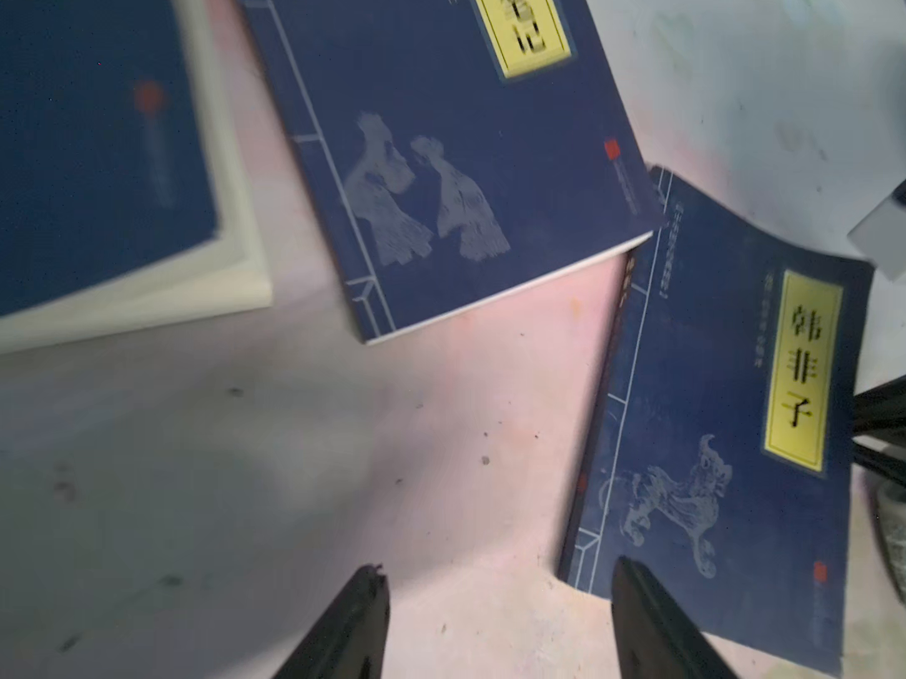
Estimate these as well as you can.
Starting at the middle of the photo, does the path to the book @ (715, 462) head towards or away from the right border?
Towards.
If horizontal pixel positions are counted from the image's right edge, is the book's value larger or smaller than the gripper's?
Smaller.
